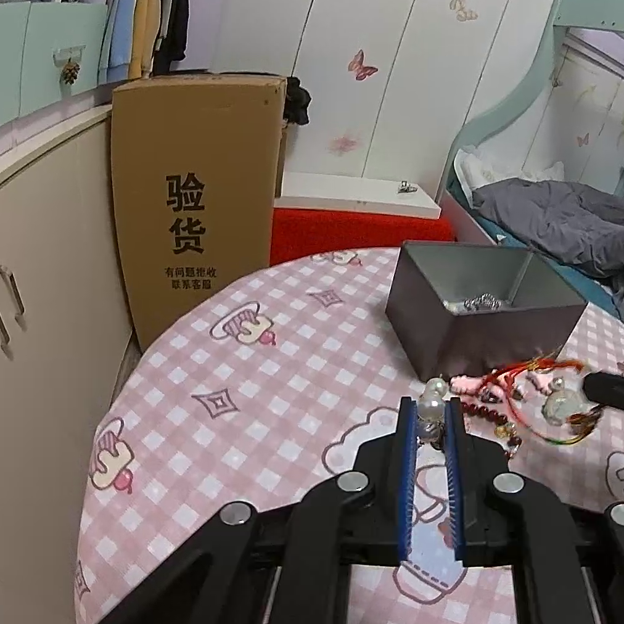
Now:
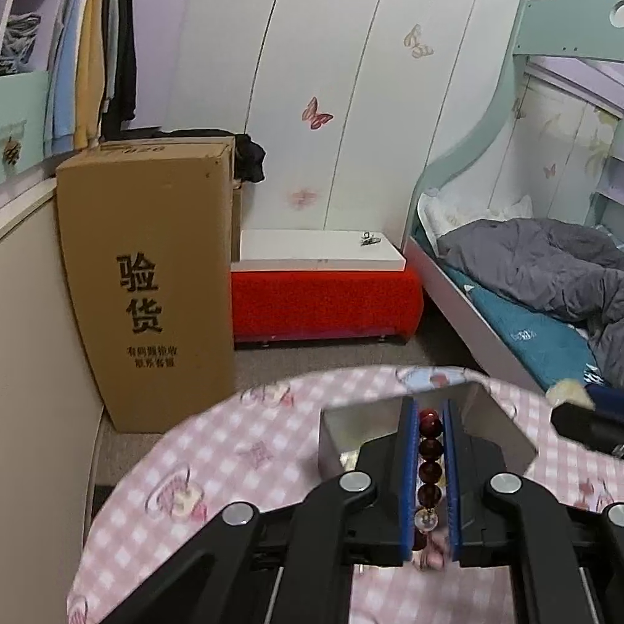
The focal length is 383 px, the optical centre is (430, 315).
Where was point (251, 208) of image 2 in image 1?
[294, 151]
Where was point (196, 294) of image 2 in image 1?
[241, 217]
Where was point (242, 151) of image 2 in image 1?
[291, 93]
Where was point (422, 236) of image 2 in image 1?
[457, 189]
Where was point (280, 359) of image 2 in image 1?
hidden
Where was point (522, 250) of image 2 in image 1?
[553, 208]
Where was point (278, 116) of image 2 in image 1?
[324, 65]
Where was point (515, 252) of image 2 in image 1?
[546, 210]
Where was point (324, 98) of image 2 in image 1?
[370, 52]
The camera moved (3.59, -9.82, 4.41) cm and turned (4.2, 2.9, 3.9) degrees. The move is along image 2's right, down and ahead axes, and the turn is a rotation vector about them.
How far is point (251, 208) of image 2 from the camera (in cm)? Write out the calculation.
Match in image 1: (294, 151)
Lens distortion: too large to triangulate
Depth ~ 137.6 cm
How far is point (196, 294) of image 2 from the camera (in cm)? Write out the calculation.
Match in image 1: (241, 217)
Lens distortion: too large to triangulate
Depth ~ 79.6 cm
